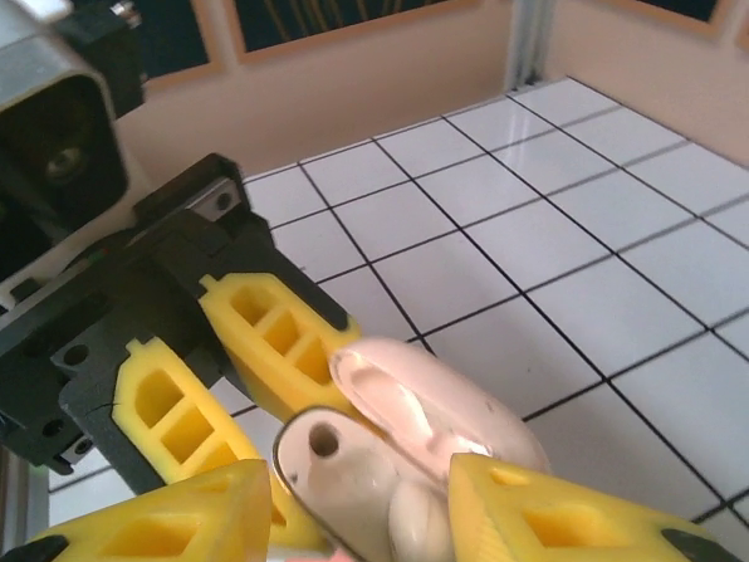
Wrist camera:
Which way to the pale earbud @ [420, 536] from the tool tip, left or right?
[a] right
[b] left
[a] right

